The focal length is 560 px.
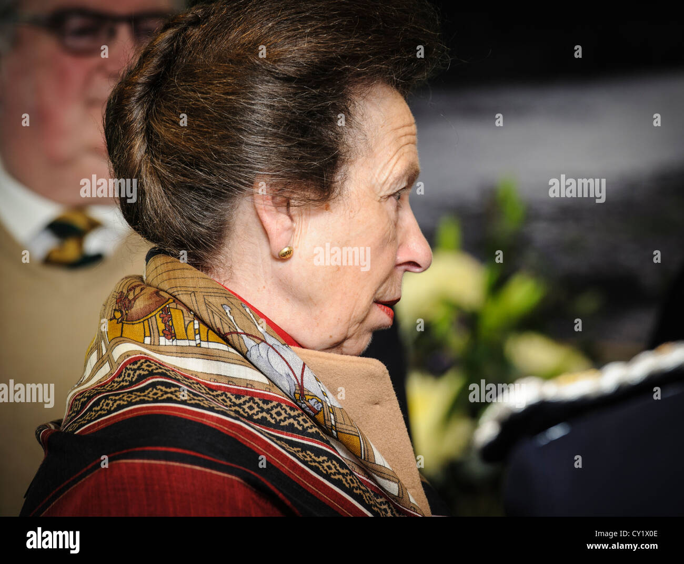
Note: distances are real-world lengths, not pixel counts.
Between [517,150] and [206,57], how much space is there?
269 centimetres

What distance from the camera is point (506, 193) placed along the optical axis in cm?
301

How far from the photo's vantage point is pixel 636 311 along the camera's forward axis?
129 inches

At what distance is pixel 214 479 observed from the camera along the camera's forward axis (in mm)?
802

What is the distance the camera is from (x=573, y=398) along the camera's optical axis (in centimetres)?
104

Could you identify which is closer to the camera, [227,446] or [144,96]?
[227,446]

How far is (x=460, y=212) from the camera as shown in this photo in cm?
334

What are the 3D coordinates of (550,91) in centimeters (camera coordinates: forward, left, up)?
(330, -123, 112)

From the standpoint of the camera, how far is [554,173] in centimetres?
335

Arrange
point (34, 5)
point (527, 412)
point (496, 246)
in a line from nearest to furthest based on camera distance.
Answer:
point (527, 412) → point (34, 5) → point (496, 246)

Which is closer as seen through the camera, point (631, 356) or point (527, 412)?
point (527, 412)

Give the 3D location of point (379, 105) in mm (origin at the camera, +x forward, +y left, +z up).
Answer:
(1087, -73, 343)

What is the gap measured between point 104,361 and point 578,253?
2.98 metres

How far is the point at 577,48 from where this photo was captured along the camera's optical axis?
3217mm

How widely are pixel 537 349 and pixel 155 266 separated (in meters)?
2.40

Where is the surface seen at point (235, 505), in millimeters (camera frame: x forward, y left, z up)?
(803, 153, -320)

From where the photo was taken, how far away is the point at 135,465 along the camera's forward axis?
79 cm

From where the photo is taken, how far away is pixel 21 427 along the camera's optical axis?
97.9 inches

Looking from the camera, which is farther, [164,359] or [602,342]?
[602,342]

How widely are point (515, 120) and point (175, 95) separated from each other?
2.74 meters

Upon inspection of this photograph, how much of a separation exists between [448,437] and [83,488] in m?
2.28

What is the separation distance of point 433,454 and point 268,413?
2103 mm

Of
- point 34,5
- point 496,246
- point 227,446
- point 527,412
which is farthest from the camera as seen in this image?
point 496,246
